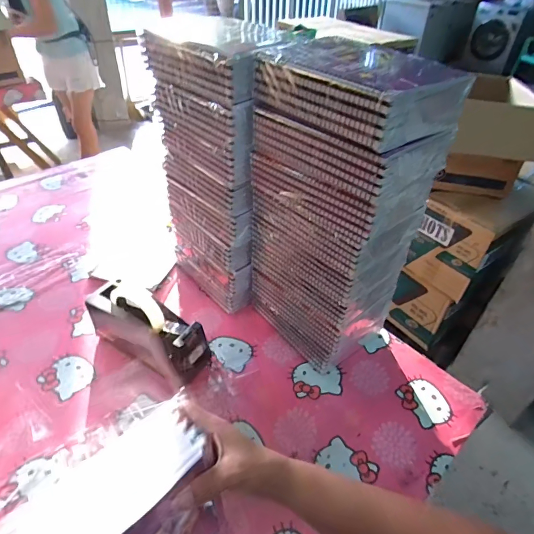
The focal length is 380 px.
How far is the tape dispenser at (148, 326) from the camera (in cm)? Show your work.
Edge pixels: (92, 292), (204, 366)
Real size ≈ 22.1 cm
Apparent size = sqrt((204 - 92)^2 + (366 - 292)^2) = 134 px
Distance = focal length * real size / apparent size = 380 * 22.1 / 134 = 62.7 cm
